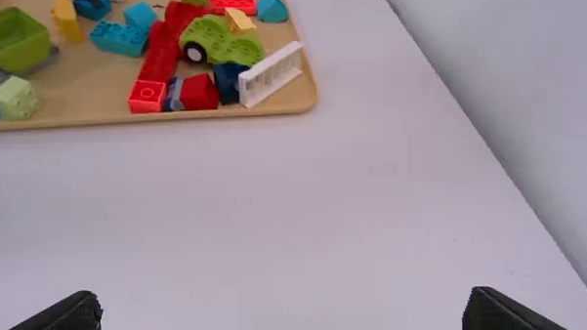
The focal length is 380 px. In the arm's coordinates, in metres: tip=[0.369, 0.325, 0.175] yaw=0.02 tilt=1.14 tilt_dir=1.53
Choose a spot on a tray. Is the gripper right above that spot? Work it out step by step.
Tray: at (224, 111)
Where the gripper would land: below the image
Offset right in the image: about -0.040 m
Offset up in the image: about 0.274 m
Image right, in the arm's axes = (cos(yaw), sin(yaw)) = (cos(0.02), sin(0.02)) = (1.000, 0.020)
Image up, in the arm's axes = (-sin(yaw), cos(yaw)) = (-0.020, 1.000)
Move = offset right * image right + offset up * image up = -0.040 * (1.000, 0.020) + 0.274 * (-0.020, 1.000) = (-0.045, 0.273) m
New position = tip + move = (0.369, 0.325) + (-0.045, 0.273) = (0.324, 0.598) m
Length of the move = sqrt((-0.045)^2 + 0.273^2) = 0.277 m
Lined up (within 0.02 m)? 0.277 >= 0.02, so no
